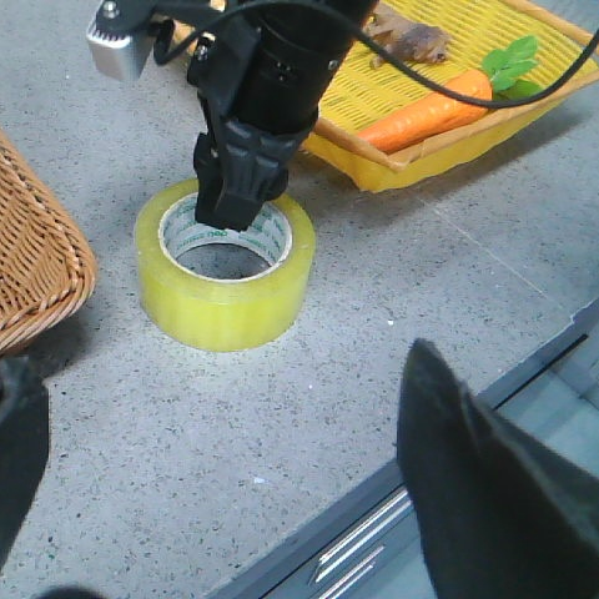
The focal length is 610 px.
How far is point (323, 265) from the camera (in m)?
0.426
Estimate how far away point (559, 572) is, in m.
0.069
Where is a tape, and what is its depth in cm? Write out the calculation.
Position in the image: (217, 315)
Edge pixels: (137, 254), (305, 282)
Apparent size = sqrt((305 - 137)^2 + (282 - 254)^2) = 170 px
Real size ≈ 10.0 cm
Depth = focal length * real size / apparent size = 610 * 10.0 / 170 = 35.9 cm
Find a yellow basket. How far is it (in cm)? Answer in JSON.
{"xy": [361, 94], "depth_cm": 55.6}
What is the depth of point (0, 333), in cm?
29.0
